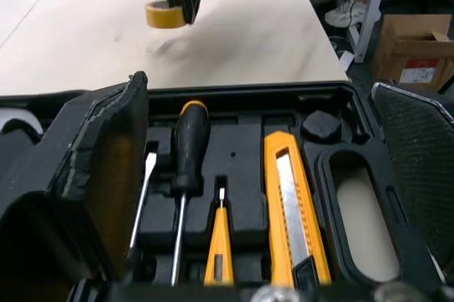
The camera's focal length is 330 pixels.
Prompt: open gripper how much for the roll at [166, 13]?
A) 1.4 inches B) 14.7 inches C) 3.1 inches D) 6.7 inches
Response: A)

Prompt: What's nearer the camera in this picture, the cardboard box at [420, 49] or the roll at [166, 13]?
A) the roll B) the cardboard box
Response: A)

